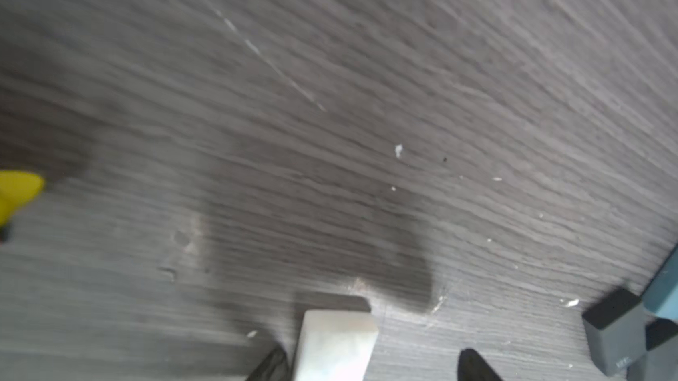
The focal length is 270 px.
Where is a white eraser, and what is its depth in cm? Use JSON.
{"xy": [337, 338], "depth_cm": 8.7}
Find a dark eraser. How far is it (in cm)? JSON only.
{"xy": [612, 319], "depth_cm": 12.2}
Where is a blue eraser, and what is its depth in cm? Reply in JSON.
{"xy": [676, 295], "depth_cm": 12.7}
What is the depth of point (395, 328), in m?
0.101
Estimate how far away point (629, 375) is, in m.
0.163
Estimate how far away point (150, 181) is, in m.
0.063
